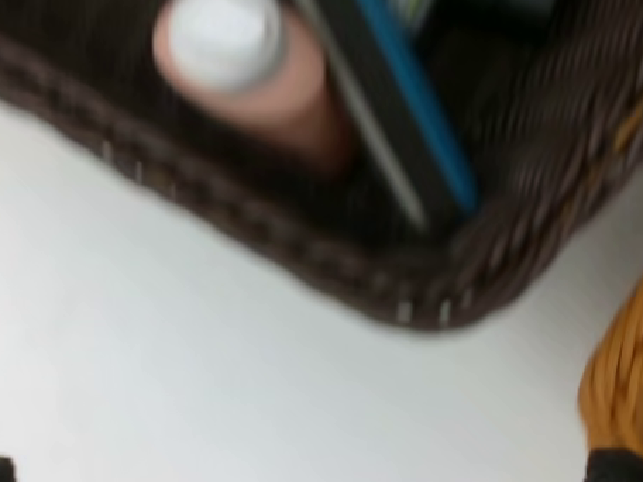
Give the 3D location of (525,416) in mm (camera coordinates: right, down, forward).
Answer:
(76, 66, 321)

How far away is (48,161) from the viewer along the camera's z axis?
12.85 inches

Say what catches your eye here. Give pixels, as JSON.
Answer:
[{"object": "eraser", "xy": [395, 78]}]

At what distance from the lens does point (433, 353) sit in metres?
0.322

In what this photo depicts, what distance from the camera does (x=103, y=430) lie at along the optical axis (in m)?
0.322

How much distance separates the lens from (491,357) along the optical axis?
32.2 centimetres

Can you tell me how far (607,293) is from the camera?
323 mm

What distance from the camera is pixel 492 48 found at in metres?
0.319

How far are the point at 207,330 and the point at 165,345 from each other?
0.057 feet

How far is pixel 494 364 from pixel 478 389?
1.1 cm

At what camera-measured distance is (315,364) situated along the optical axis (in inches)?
12.70

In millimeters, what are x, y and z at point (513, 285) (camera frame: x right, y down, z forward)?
(54, 13, 243)

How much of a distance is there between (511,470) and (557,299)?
0.066m

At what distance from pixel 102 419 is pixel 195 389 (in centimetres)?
3.8

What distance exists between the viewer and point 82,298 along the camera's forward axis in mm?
324
